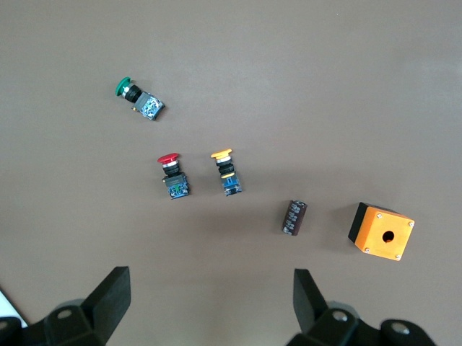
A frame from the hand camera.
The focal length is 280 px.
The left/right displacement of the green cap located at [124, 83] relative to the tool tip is 0.166 metres left.
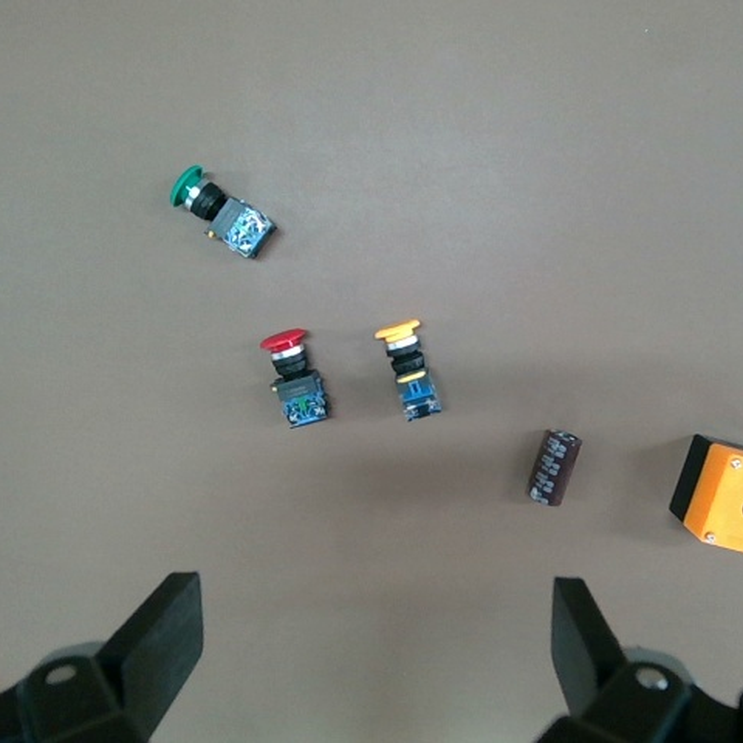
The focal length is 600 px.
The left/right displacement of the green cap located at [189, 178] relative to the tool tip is 0.167 metres left.
